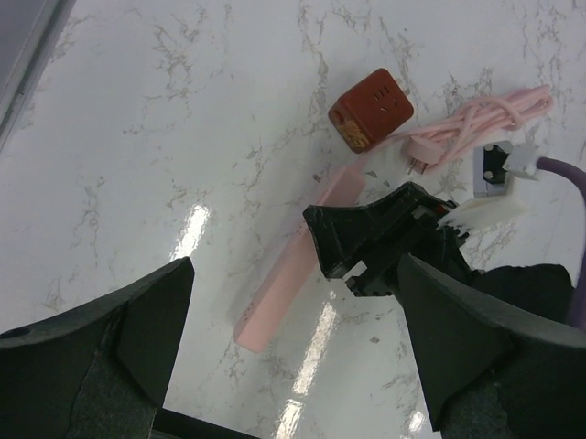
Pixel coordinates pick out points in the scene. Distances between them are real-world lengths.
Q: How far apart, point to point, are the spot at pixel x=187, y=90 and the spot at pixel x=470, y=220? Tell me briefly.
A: It's about 0.295 m.
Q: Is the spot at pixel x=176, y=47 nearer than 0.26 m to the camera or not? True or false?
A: False.
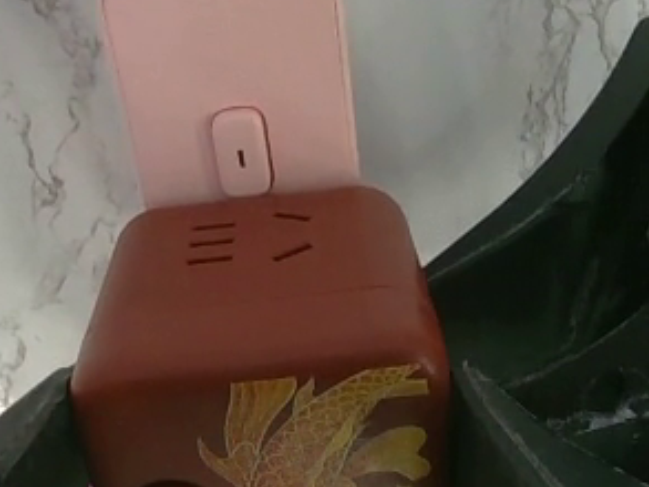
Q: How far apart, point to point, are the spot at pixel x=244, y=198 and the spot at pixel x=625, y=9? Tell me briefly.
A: It's about 0.170 m.
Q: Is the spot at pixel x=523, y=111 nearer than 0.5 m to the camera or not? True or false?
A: True.
